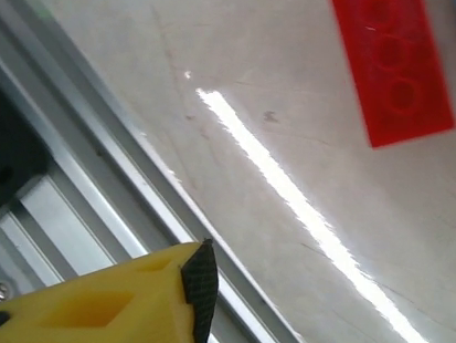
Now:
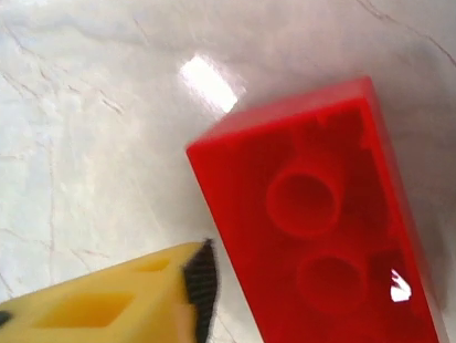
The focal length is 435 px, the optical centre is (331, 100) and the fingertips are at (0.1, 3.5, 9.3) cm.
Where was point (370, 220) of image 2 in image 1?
[407, 17]
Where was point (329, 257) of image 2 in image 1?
[388, 37]
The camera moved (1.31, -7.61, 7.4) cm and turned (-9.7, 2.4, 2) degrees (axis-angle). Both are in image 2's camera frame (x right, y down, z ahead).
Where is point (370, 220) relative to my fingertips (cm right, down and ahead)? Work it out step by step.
Same point in image 1: (407, 17)
Lens distortion: small
With the camera's turn undone = (407, 17) rotated by (9.7, -2.4, -2) degrees = (387, -64)
Disparity in y = -64 - 220 = -284 px
Pixels from centre = -64 - 100 = -164 px
Depth = (focal length × move down - pixels from centre × move ahead) / disparity = (435 × (-7.61) - (-164) × 7.4) / (-284) = (-3310.35 - (-1213.6)) / (-284) = -2096.75 / (-284) = 7.4 cm
Right of the camera = (x - centre x) × depth / focal length = (370 - 331) × 7.4 / 435 = 0.7 cm
Down from the camera = (y - centre y) × depth / focal length = (220 - 100) × 7.4 / 435 = 2.0 cm
Offset = (right, down, depth) - fingertips = (0.7, 2.0, 7.4) - (0.1, 3.5, 9.3) = (0.6, -1.5, -1.9) cm
Between the fingers? no
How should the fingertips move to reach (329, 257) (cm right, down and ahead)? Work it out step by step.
Same point in image 1: (388, 37)
Lens distortion: small
With the camera's turn undone = (388, 37) rotated by (9.7, -2.4, -2) degrees = (368, -42)
Disparity in y = -42 - 257 = -299 px
Pixels from centre = -42 - 100 = -142 px
Depth = (focal length × move down - pixels from centre × move ahead) / disparity = (435 × (-7.61) - (-142) × 7.4) / (-299) = (-3310.35 - (-1050.8)) / (-299) = -2259.55 / (-299) = 7.6 cm
Right of the camera = (x - centre x) × depth / focal length = (329 - 331) × 7.6 / 435 = 0.0 cm
Down from the camera = (y - centre y) × depth / focal length = (257 - 100) × 7.6 / 435 = 2.7 cm
Offset = (right, down, depth) - fingertips = (0.0, 2.7, 7.6) - (0.1, 3.5, 9.3) = (-0.1, -0.8, -1.7) cm
Between the fingers? maybe
